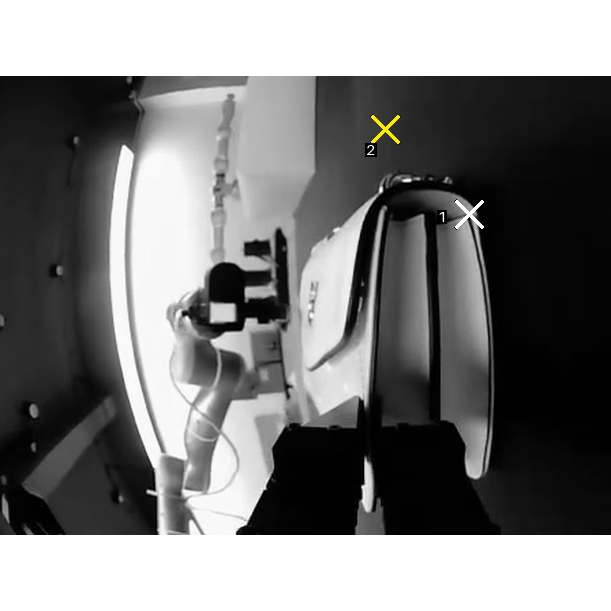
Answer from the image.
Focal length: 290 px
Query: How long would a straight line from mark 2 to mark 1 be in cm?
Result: 14 cm
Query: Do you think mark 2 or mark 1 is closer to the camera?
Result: mark 1
